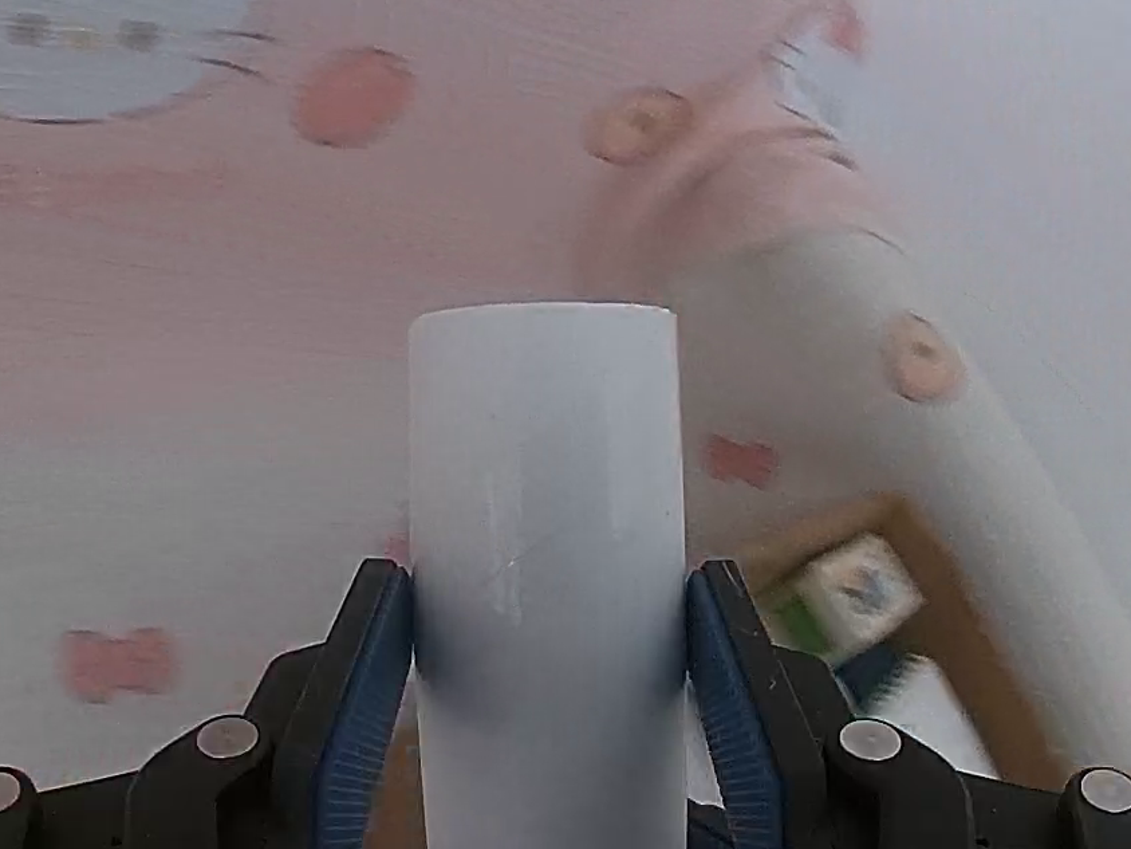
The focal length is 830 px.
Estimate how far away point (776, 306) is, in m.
0.549
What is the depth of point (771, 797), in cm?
7.6
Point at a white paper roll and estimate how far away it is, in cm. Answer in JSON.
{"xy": [544, 415], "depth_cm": 10.7}
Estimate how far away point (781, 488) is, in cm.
55.6
